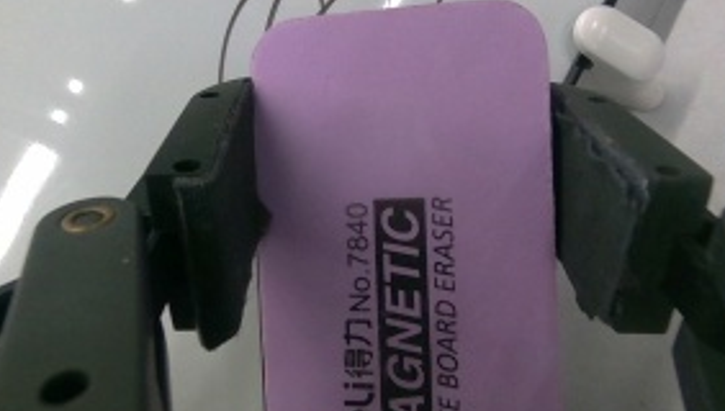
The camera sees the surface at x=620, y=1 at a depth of 0.16 m.
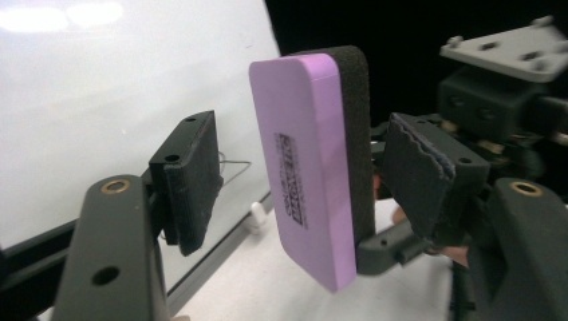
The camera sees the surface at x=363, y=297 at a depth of 0.27 m.
